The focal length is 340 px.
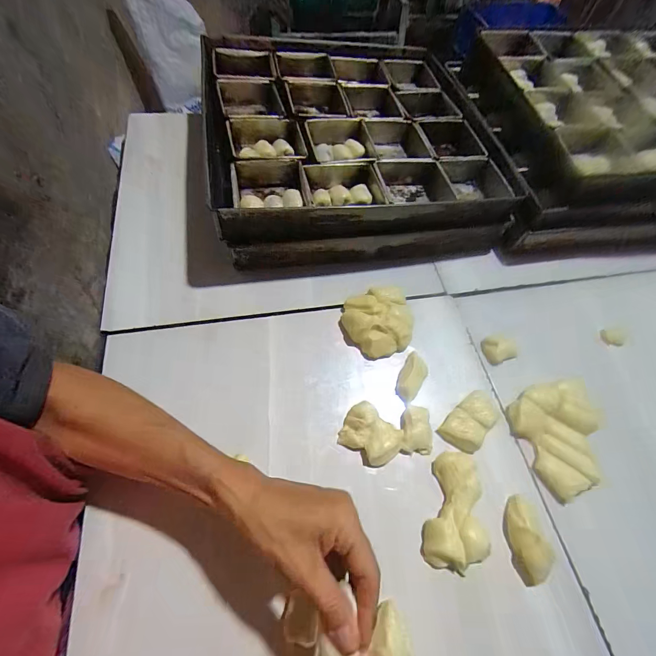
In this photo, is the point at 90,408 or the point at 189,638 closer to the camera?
the point at 90,408

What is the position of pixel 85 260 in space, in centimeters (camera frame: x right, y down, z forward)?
(-79.7, -22.1, 110.2)

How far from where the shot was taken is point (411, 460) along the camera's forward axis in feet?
1.31

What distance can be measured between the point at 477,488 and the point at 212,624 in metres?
0.30

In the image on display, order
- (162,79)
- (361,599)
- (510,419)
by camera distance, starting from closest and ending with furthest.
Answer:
(361,599) → (510,419) → (162,79)

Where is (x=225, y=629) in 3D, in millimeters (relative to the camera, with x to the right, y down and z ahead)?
(-96, 281, 313)

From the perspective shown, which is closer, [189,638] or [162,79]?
[189,638]

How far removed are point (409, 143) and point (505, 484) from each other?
1.874 ft

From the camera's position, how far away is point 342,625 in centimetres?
23.0

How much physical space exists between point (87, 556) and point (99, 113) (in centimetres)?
161.0

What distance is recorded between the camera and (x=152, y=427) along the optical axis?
0.28 metres

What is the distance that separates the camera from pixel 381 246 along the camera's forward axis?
1.704 feet

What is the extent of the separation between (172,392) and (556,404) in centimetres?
49.2

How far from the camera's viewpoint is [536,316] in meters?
0.58

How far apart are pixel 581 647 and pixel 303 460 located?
315 mm

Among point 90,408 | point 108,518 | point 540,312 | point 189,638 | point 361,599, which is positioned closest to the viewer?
point 361,599

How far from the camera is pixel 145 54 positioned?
64.10 inches

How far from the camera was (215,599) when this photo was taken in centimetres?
32.5

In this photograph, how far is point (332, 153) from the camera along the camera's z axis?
0.58 meters

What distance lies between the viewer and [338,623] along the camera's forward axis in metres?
0.23

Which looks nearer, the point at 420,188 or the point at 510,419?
the point at 510,419

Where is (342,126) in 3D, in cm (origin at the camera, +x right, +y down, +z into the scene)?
(2.5, -34.9, 57.9)

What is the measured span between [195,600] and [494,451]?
0.36m
